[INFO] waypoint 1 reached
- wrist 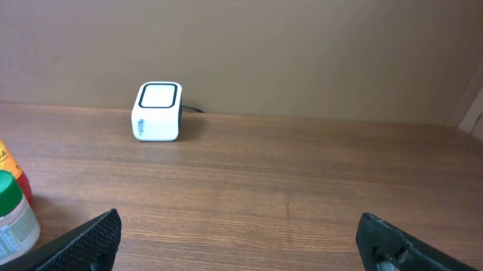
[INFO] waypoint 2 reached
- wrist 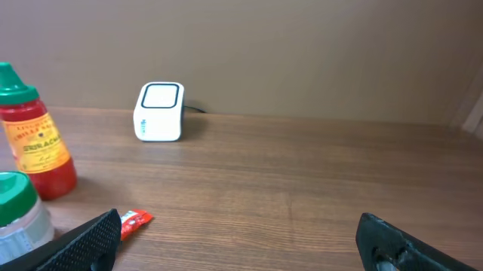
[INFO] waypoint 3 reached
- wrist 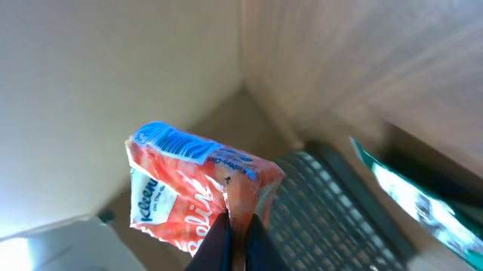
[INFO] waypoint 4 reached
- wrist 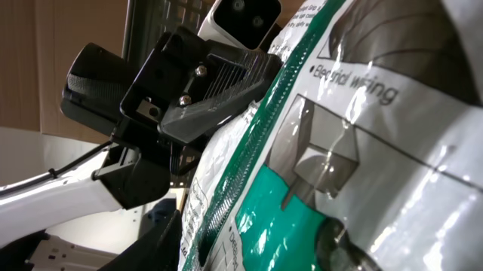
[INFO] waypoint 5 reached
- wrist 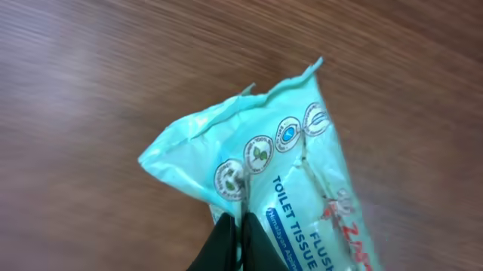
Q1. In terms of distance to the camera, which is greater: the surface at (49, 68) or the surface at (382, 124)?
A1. The surface at (382, 124) is more distant.

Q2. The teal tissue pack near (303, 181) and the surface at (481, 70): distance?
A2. It's about 14.0 cm.

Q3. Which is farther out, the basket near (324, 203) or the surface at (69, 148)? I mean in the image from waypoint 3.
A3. The basket near (324, 203) sits farther back.

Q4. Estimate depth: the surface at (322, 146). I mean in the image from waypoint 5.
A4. About 11.0 cm from the camera.

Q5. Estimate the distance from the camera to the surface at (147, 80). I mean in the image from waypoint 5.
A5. Roughly 11.8 cm.

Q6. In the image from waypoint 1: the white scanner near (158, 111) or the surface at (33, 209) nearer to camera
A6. The surface at (33, 209) is the nearer one.

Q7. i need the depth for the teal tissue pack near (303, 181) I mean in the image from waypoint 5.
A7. I'd say 10.5 cm.

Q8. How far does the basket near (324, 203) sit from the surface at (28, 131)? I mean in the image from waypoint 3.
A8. About 52.3 cm apart.

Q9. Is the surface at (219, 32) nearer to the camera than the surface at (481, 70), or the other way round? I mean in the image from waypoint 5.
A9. The surface at (219, 32) is nearer the lens.

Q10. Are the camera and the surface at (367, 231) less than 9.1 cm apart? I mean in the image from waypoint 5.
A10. no

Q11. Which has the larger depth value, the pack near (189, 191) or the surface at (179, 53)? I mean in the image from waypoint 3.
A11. I'd go with the surface at (179, 53).

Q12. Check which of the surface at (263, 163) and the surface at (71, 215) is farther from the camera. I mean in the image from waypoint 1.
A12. The surface at (263, 163) is farther.

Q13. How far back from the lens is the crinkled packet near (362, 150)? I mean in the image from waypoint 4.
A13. I'd say 5.6 cm.

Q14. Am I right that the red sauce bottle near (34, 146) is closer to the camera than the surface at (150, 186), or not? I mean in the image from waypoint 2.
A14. yes

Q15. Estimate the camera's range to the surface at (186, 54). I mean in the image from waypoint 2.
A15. Around 57.0 cm.

